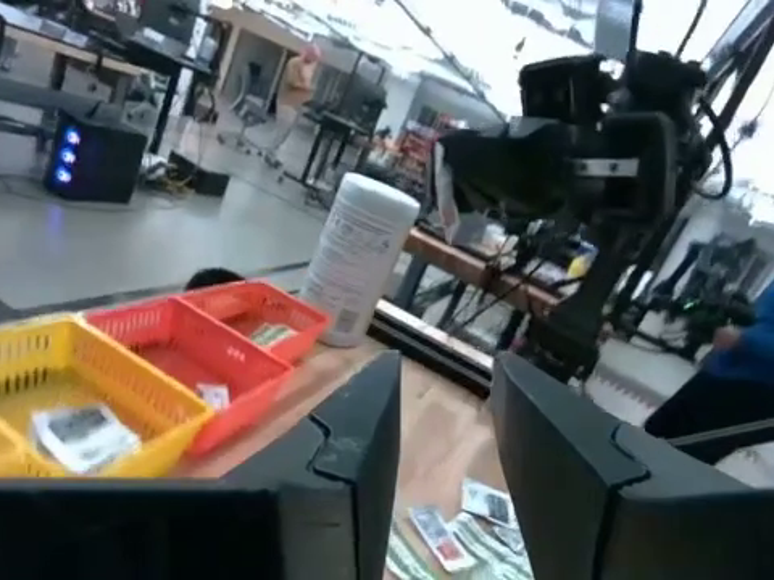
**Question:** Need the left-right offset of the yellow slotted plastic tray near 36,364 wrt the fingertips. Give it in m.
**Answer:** Left 0.289m.

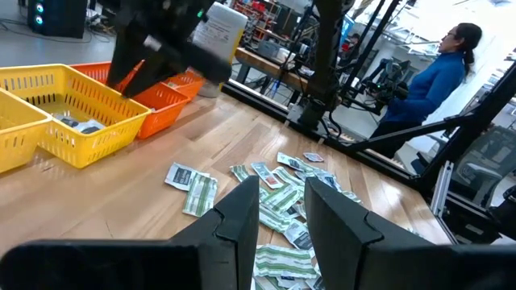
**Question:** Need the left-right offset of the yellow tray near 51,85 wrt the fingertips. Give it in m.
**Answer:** Left 0.301m.

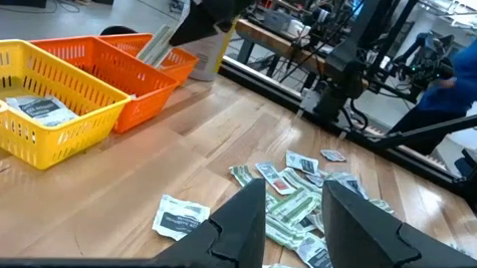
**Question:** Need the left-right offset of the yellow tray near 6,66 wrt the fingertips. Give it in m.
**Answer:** Left 0.302m.

